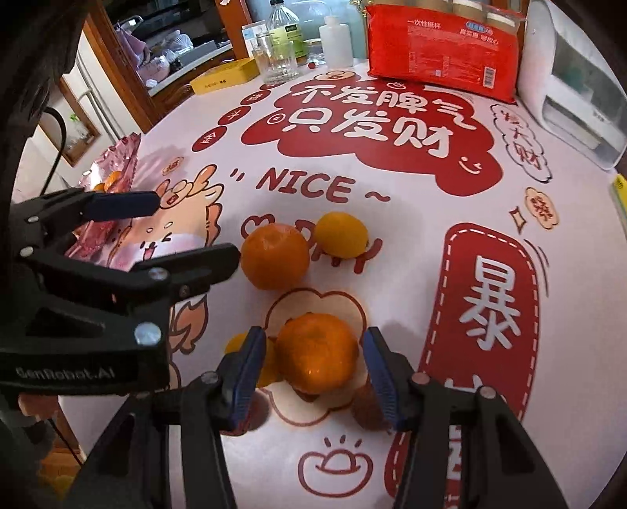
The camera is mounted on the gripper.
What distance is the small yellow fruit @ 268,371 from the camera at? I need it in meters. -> 0.120 m.
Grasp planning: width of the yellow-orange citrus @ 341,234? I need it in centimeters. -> 3.6 cm.
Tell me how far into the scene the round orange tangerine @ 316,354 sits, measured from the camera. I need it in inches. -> 4.3 in.
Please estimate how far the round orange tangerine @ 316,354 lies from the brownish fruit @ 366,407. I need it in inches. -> 1.6 in.
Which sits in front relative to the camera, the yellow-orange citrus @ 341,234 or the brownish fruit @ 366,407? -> The brownish fruit.
